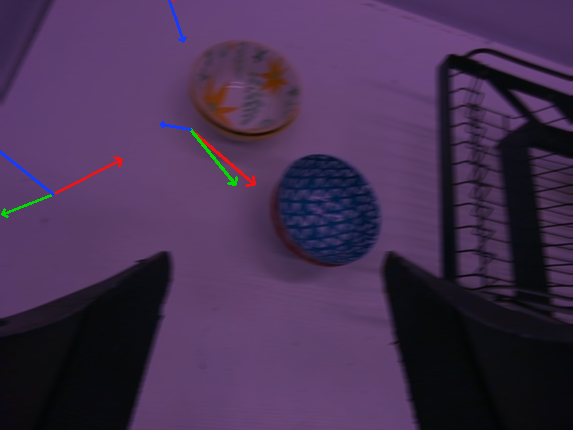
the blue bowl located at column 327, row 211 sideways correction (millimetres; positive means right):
50
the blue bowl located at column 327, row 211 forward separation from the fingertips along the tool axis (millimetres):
194
